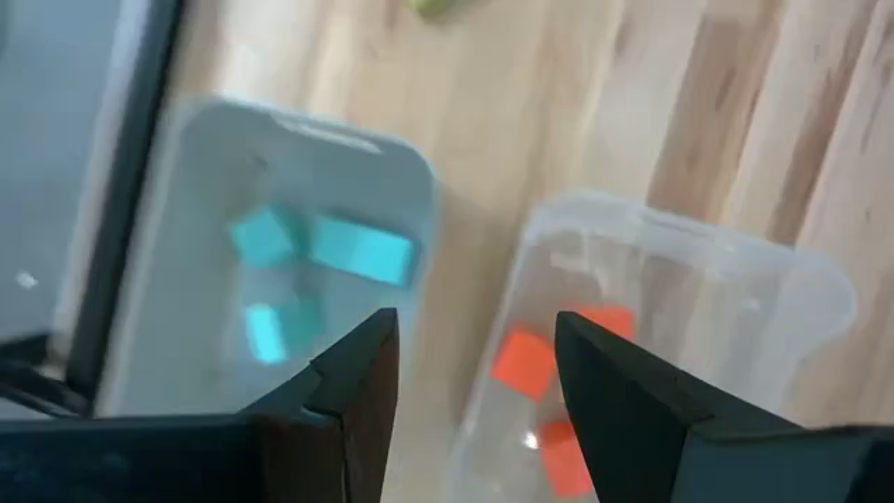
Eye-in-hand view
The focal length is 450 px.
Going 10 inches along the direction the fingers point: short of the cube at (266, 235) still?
No.
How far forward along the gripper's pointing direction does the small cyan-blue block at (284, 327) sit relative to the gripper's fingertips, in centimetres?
Still 11.8 centimetres.
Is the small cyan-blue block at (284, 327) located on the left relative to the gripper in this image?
Yes.
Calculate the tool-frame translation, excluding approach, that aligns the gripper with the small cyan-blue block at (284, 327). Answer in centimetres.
It's 10.0 centimetres left and 6.4 centimetres down.
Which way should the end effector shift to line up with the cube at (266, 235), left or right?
Left, that's it.
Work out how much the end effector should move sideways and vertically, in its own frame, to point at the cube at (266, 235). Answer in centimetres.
You'd move 12.0 centimetres left and 2.5 centimetres down.
